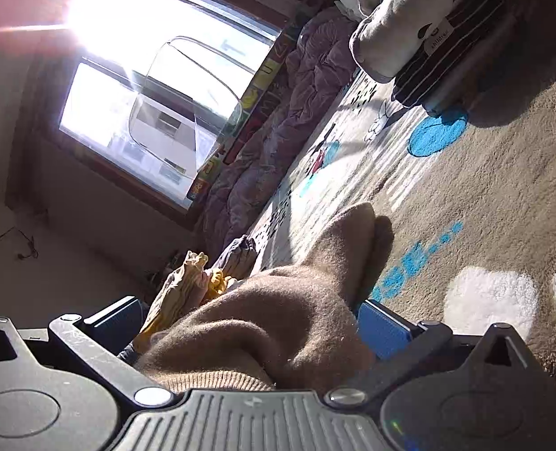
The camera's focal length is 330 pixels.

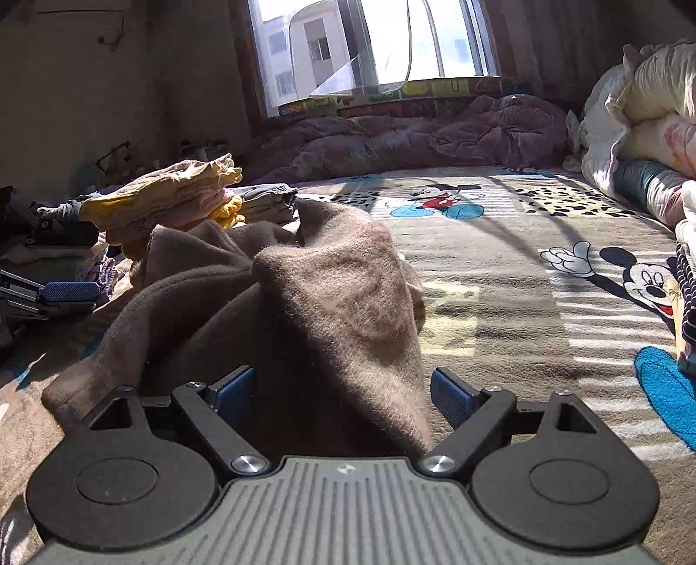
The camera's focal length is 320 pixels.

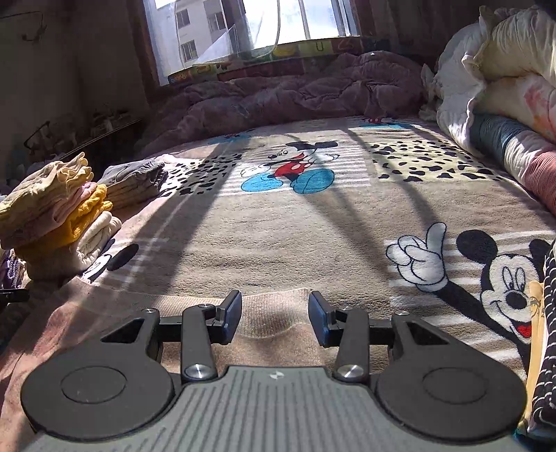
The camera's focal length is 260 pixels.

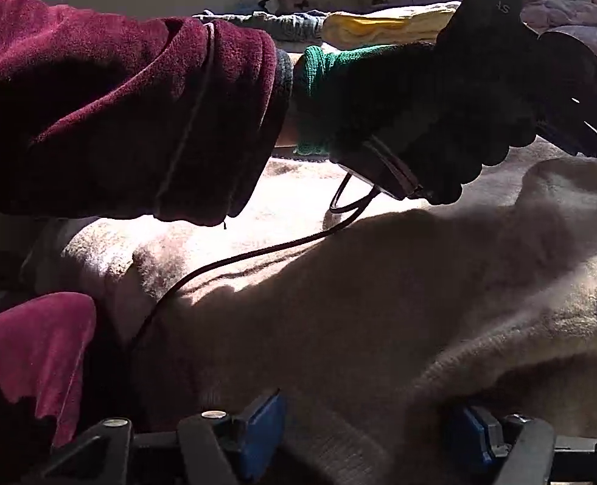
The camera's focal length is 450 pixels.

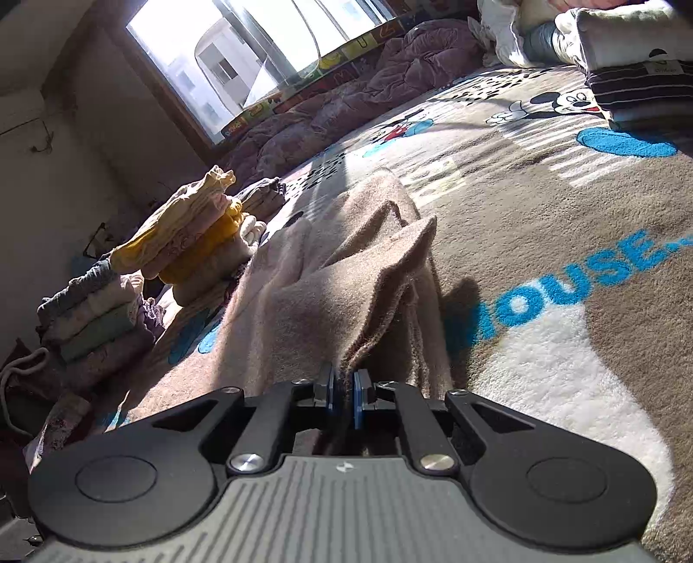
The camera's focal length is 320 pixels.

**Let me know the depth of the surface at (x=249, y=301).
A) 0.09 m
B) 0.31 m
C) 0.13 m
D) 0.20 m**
B) 0.31 m

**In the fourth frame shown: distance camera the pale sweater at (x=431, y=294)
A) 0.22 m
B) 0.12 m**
A) 0.22 m

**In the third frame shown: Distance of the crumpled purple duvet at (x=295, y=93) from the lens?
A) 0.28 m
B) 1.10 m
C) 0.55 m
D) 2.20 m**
B) 1.10 m

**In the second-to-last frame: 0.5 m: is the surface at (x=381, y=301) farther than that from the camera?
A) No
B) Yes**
A) No

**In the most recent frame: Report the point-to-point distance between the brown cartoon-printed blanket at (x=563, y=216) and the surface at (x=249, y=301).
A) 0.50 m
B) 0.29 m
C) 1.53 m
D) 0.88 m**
B) 0.29 m

